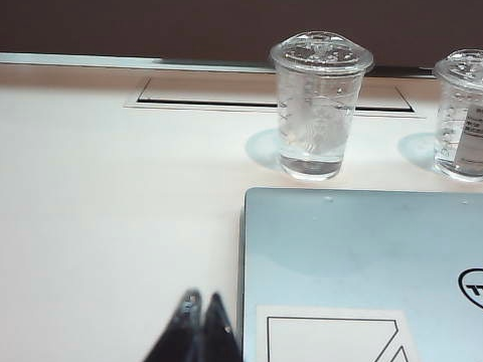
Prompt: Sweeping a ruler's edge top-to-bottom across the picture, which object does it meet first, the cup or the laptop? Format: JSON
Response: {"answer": "the cup"}

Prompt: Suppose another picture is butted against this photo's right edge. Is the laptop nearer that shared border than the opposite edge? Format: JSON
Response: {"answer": "yes"}

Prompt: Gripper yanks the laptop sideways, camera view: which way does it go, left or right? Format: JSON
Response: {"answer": "left"}

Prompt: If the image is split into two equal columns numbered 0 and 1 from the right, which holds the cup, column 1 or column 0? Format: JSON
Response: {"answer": "column 0"}

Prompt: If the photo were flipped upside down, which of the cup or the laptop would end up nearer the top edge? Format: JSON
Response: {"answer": "the laptop"}

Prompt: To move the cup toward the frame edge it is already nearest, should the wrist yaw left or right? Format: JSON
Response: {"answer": "left"}

